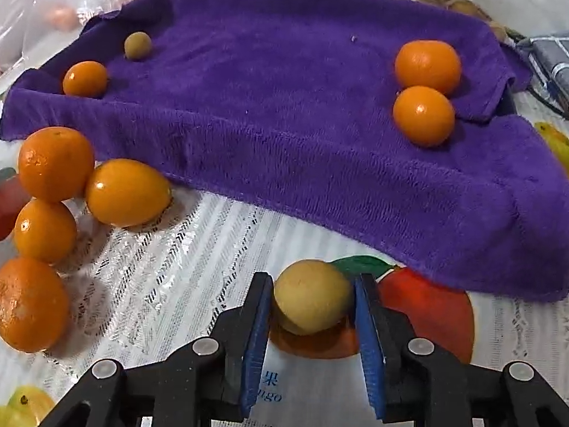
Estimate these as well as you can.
Q: Say the depth of the purple towel @ x=262, y=97. Write numbers in words.
A: eight inches
Q: Which has the larger distance to the camera, the grey checked cloth @ x=568, y=63 or the yellow-green fruit @ x=313, y=294?
A: the grey checked cloth
Q: gripper aperture needed for the yellow-green fruit @ x=313, y=294? Write numbers in words.
A: one inch
Q: What distance separates the larger orange @ x=55, y=159 from the camera? Write numbers in words.
A: four inches
